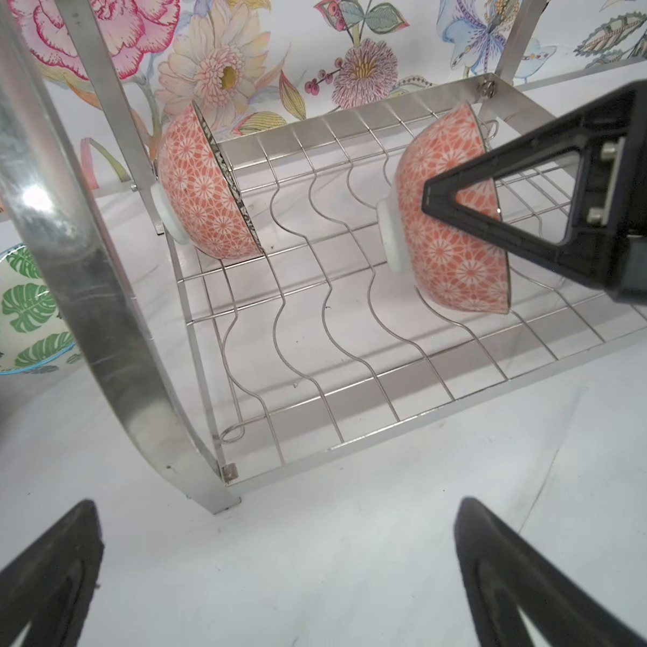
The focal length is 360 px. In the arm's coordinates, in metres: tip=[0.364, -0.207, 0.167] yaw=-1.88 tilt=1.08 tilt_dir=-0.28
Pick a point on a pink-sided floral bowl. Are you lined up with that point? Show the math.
Pink-sided floral bowl: pixel (203, 212)
Spot straight below the gripper: (292, 560)
Gap right in the image ~ -0.054 m
Gap up in the image ~ 0.180 m
Image right, in the arm's axes = (cos(yaw), sin(yaw)) = (cos(-1.88), sin(-1.88)) = (-0.304, -0.953)
Image up, in the arm's axes = (-sin(yaw), cos(yaw)) = (0.953, -0.304)
Move = gap right * image right + gap up * image up = -0.054 * (-0.304, -0.953) + 0.180 * (0.953, -0.304) = (0.188, -0.003) m
Target = tip + move = (0.364, -0.207) + (0.188, -0.003) = (0.552, -0.210) m
Distance to move = sqrt(0.188**2 + (-0.003)**2) = 0.188 m
Lined up (within 0.02 m)? 0.188 >= 0.02, so no
